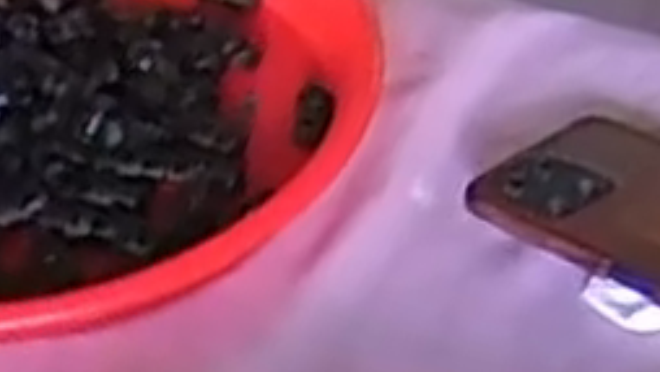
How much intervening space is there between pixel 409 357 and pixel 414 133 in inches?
3.99

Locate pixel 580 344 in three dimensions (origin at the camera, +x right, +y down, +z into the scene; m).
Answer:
(0.081, 0.051, 0.529)

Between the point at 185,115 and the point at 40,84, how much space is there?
0.055 metres

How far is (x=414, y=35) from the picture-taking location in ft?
2.117

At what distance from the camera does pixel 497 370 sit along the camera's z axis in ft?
1.729

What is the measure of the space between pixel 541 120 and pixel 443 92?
3.8cm

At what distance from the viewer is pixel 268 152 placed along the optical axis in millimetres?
606

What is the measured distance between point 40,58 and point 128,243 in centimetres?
9.3

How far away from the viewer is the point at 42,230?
0.573 m

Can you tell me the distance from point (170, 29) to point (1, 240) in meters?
0.129

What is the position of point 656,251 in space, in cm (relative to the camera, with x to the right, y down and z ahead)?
(10.4, 2.1, 52.2)

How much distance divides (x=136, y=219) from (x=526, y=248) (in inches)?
5.33

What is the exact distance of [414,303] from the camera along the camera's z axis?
1.795 feet

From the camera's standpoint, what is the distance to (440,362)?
529mm

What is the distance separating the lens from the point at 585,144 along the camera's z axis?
0.585m

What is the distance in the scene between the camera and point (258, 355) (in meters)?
0.527

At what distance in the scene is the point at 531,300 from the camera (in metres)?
0.543

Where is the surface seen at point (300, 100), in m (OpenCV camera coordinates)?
(-0.011, -0.032, 0.615)
